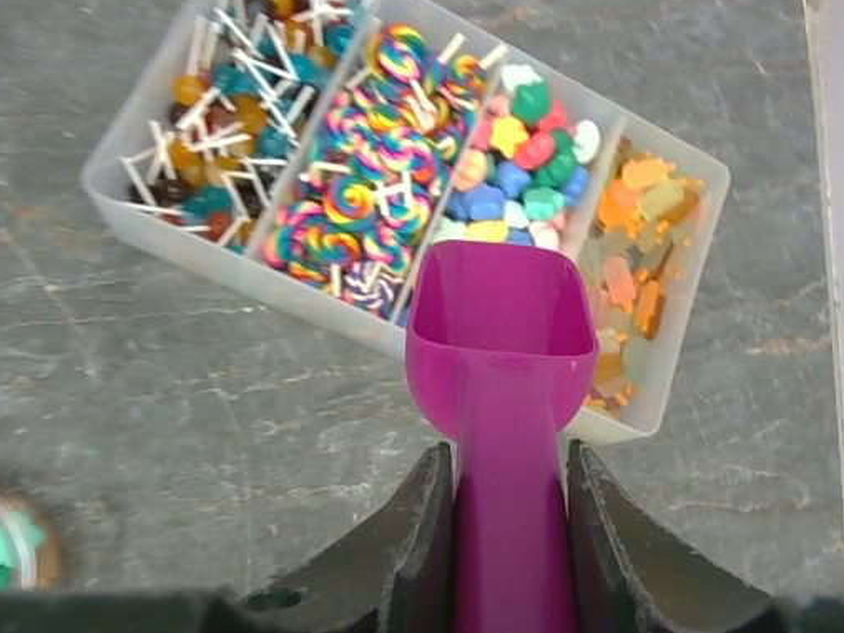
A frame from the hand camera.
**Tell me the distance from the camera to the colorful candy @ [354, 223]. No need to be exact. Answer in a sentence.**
It's 14 inches away.

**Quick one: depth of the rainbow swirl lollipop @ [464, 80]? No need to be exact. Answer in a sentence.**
It's about 16 inches away.

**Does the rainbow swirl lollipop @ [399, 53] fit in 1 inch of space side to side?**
No

